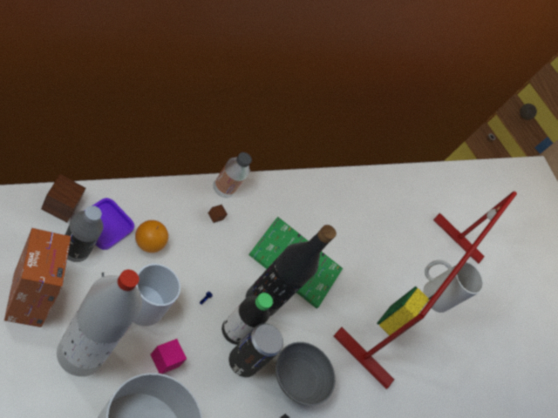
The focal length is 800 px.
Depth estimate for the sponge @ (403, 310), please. Roughly 1.61 m
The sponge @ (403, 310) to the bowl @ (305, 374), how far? Roughly 0.24 m
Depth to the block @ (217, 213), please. Roughly 1.71 m
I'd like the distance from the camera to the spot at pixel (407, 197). Roughly 2.04 m
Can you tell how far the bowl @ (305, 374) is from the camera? Roughly 1.63 m
